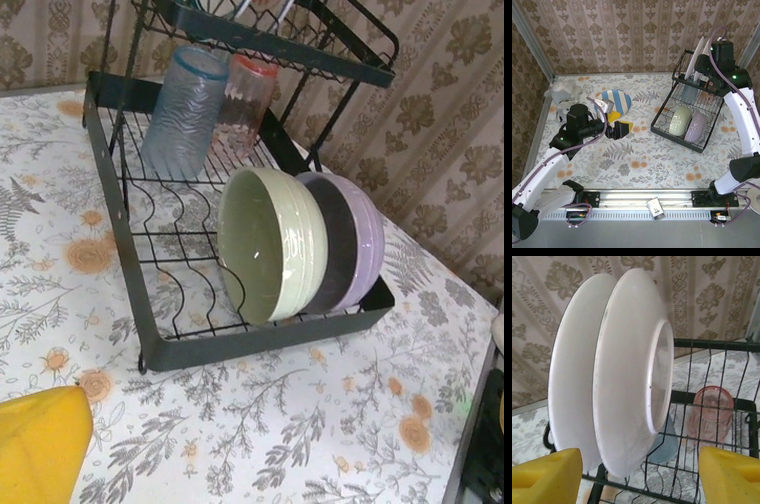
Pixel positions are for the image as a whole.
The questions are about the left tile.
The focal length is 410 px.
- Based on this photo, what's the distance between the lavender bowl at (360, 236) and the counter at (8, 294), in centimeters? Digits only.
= 32.2
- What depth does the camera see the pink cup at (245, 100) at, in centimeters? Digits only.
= 55.3
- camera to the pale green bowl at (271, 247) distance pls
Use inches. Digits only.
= 17.2
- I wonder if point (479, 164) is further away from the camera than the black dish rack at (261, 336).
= Yes
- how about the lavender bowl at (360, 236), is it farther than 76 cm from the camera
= No
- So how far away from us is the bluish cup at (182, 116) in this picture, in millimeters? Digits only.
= 482
